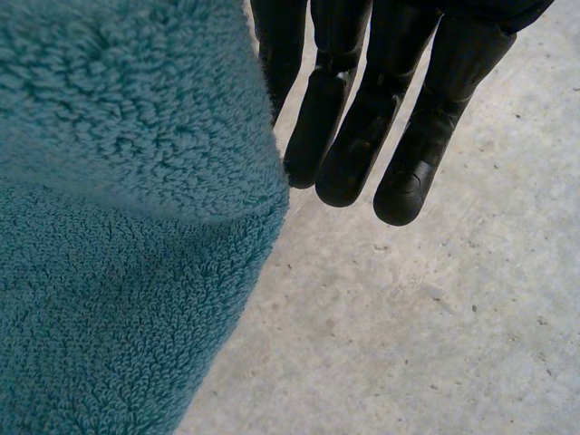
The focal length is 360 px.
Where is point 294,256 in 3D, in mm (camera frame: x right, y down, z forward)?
(14, 79, 687)

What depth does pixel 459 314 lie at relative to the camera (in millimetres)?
619

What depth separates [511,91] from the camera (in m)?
0.71

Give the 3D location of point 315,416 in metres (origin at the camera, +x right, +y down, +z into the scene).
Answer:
(0.050, 0.345, 0.607)

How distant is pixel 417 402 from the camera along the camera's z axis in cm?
59.2

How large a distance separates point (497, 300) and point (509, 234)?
0.401 feet

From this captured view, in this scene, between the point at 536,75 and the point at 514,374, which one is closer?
the point at 514,374

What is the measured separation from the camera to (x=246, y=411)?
0.62 m

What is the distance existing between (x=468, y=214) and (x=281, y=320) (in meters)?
0.40

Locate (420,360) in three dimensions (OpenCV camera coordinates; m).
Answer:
(0.230, 0.250, 0.609)

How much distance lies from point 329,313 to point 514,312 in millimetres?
316

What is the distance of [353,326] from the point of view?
2.093ft

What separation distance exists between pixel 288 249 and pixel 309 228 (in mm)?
57

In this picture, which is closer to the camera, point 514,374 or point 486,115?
point 514,374

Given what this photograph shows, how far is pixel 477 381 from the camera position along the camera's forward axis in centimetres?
58.8

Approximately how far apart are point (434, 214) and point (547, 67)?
1.272ft

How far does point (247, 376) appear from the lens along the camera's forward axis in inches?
25.17

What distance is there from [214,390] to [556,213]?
2.285 feet

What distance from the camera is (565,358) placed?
57.9 centimetres

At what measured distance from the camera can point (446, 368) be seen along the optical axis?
60.0cm
